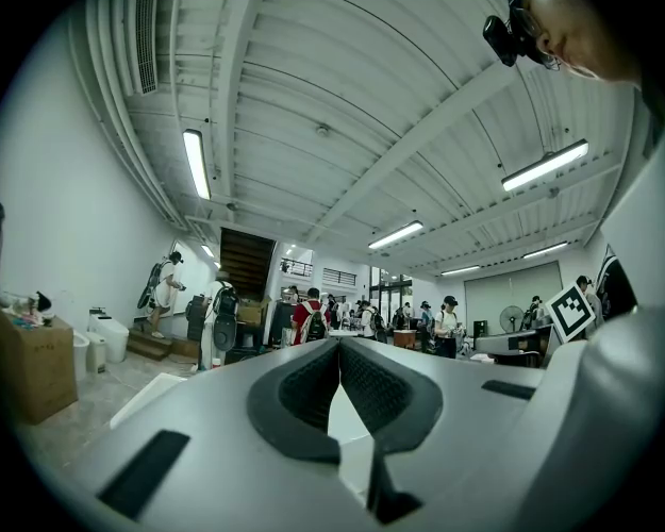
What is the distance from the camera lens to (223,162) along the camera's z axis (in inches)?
56.74

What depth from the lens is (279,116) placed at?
1.138 m

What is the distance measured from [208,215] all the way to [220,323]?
223.8cm

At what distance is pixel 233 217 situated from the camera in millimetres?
2715

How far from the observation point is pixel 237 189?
7.248 ft

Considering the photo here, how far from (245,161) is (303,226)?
1.721 meters

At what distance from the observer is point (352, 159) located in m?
1.606

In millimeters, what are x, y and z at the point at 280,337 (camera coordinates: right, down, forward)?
(-1064, 1474, 3053)

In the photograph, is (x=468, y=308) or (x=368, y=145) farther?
(x=468, y=308)

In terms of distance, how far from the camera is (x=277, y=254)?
3546 mm

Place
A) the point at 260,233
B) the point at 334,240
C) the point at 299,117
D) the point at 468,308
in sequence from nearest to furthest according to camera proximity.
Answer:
the point at 299,117 < the point at 260,233 < the point at 334,240 < the point at 468,308

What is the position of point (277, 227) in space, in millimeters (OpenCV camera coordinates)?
(-1185, -830, 3277)

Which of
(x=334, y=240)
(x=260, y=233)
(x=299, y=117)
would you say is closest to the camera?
(x=299, y=117)

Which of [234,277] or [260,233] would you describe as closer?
[260,233]

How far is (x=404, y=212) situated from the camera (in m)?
2.415

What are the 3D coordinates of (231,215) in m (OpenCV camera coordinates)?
(-1.867, -0.925, 2.602)

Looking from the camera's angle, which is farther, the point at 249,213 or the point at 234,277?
the point at 234,277

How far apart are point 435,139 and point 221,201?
3.301m

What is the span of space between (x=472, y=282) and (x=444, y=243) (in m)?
3.149

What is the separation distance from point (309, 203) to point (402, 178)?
147.1 centimetres

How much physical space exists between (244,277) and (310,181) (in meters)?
3.355

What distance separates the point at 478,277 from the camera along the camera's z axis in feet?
14.583

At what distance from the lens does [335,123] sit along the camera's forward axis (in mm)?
1212
